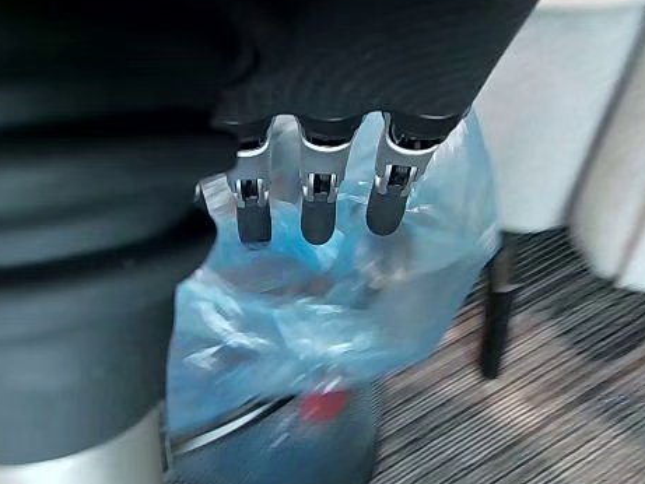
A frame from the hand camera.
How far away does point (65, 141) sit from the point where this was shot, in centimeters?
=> approx. 4.5 cm
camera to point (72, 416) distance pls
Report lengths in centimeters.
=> approx. 6.4 cm
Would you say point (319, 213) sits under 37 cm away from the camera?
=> yes
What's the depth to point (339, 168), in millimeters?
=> approx. 156 mm
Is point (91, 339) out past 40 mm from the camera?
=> yes
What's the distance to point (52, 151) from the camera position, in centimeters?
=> approx. 4.5 cm
